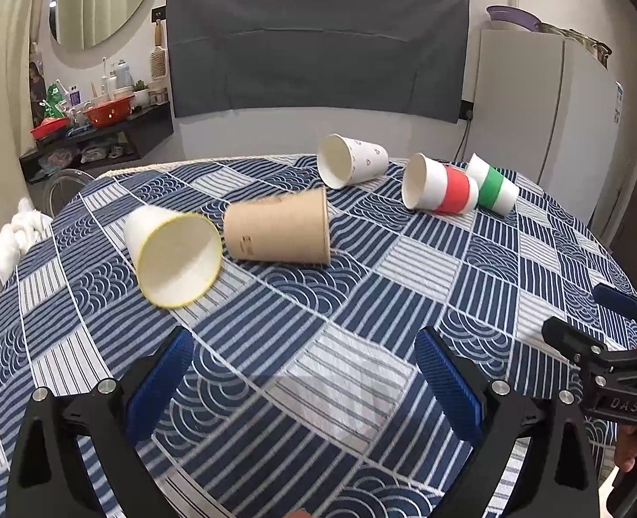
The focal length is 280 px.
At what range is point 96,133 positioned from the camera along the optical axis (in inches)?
22.41

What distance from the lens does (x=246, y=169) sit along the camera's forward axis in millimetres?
418

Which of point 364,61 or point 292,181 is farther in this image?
point 364,61

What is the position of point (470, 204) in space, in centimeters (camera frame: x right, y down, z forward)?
(20.2, -7.0, 32.1)

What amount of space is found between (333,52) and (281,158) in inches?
25.49

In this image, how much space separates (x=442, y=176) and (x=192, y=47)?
975 millimetres

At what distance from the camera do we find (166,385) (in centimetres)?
8.1

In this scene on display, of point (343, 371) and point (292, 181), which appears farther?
point (292, 181)

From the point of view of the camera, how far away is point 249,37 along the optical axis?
71.1 centimetres

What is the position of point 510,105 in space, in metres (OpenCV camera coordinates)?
(0.715, -0.549, 0.706)

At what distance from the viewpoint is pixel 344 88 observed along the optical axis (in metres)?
0.871

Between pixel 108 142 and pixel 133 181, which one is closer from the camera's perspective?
pixel 133 181

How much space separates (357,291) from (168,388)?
0.568 ft

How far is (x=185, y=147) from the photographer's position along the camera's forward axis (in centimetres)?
94.8

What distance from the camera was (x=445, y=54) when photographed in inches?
30.86

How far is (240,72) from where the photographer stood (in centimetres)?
79.3

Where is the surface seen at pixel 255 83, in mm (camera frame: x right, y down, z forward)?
(-219, -630, 827)

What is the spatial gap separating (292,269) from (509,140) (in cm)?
99.6

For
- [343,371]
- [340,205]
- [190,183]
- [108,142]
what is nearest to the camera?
[343,371]

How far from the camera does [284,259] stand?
0.233m

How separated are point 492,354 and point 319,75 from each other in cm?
98.9

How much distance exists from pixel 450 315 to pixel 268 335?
0.491 feet

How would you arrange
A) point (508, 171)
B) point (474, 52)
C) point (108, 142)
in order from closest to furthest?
point (508, 171) → point (108, 142) → point (474, 52)
